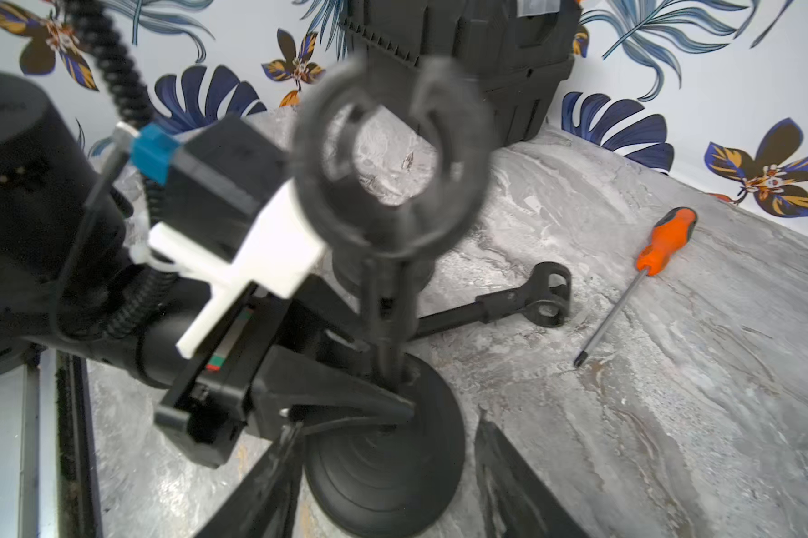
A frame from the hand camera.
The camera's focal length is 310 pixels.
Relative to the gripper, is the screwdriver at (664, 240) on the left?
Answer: No.
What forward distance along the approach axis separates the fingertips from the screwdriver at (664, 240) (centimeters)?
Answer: Only counting the approach direction, the screwdriver at (664, 240) is forward of the fingertip plane by 25.1 cm.
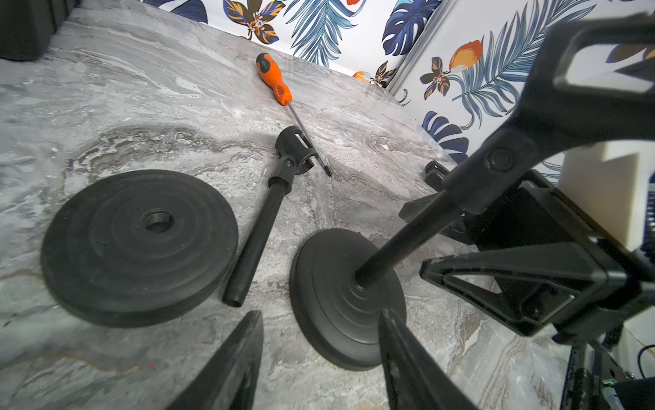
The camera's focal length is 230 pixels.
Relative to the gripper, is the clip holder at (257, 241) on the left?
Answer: Yes.
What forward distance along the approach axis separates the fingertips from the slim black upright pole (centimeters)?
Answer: Only counting the approach direction, the slim black upright pole is forward of the fingertip plane by 5.5 cm.
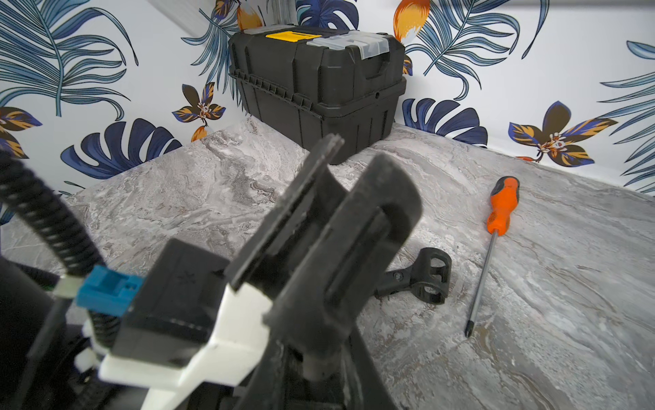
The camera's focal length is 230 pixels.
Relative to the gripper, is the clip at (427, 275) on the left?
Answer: No.
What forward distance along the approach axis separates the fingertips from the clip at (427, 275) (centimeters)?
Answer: Only counting the approach direction, the clip at (427, 275) is forward of the fingertip plane by 12.4 cm.
